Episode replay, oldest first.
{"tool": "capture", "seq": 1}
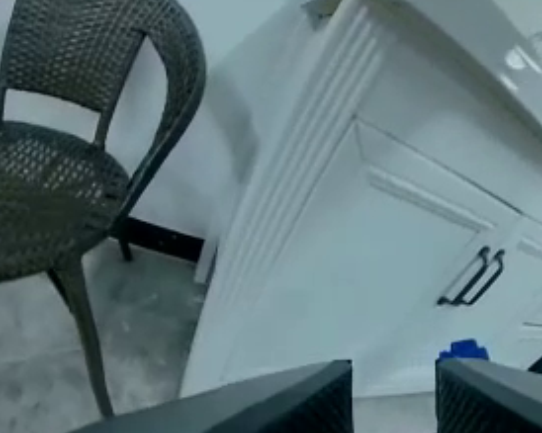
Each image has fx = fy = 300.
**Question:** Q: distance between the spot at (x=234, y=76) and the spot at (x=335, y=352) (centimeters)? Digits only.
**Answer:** 62.6

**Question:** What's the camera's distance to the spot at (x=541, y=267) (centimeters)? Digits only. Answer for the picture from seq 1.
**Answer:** 37.5

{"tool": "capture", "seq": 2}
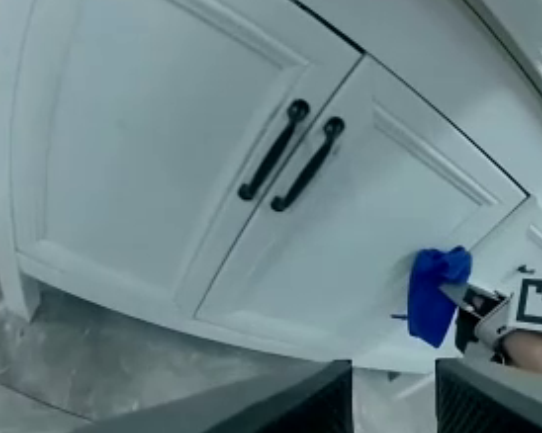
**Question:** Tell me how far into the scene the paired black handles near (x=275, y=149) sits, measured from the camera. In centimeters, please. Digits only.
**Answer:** 28.0

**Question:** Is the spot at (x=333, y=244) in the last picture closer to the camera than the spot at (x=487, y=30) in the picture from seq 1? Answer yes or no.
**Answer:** no

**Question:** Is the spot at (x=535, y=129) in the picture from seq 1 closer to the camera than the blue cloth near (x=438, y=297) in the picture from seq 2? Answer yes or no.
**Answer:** yes

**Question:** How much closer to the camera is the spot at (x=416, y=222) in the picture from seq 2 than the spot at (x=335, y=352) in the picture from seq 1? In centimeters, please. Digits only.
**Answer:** 10.9

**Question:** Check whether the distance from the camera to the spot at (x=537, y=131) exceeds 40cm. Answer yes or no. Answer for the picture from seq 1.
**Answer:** no

